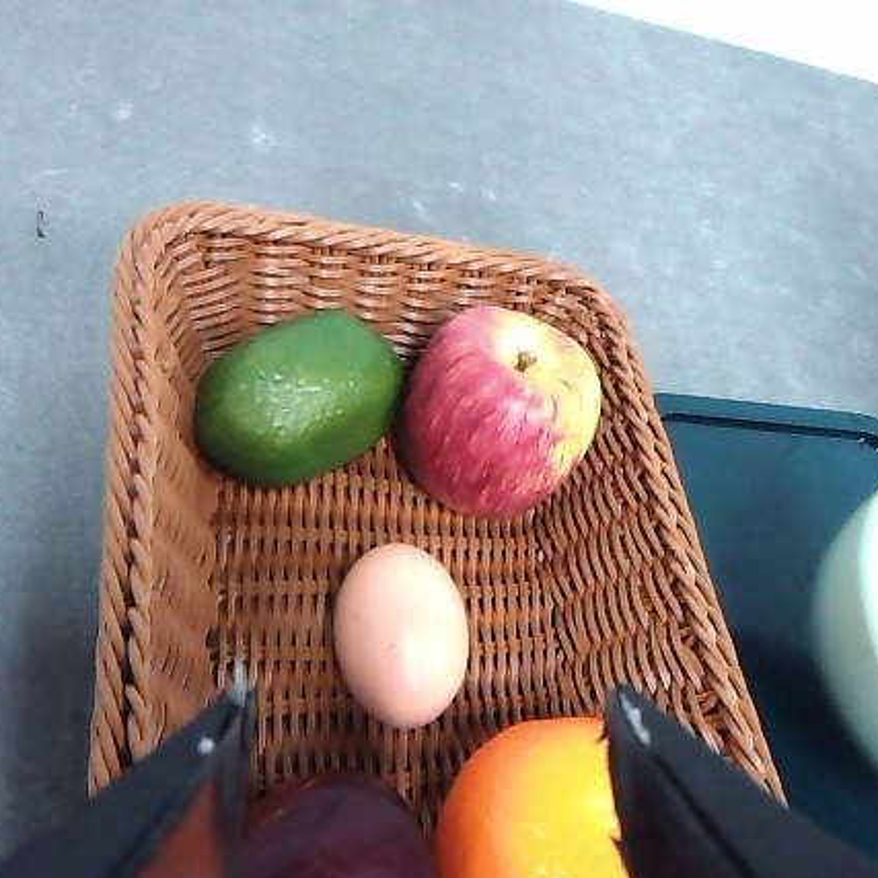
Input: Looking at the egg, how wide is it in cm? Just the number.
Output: 4.3
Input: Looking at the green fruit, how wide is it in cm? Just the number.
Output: 5.2
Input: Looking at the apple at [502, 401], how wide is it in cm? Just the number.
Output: 6.7
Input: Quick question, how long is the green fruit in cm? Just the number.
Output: 7.5
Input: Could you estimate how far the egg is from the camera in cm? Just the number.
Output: 29.3
